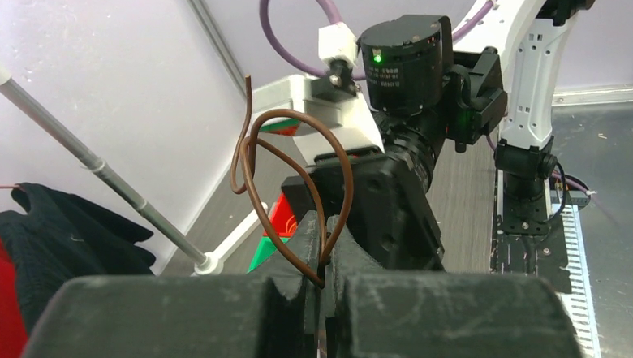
I'd like to know which is nearer the camera: the spot at <246, 10> or the spot at <327, 211>.
=> The closer one is the spot at <327, 211>.
Check whether the distance from the camera to the spot at <578, 223> exceeds 400 millimetres.
=> Yes
Where along the depth axis is the spot at <107, 74>, counting from the camera?
=> Close to 748 millimetres.
The spot at <246, 10> from the spot at <327, 211>, distance?
=> Somewhere around 843 millimetres.
Tell me how far into the scene the spot at <7, 104> sits, measured from the camera.
=> The spot at <7, 104> sits about 606 millimetres away.
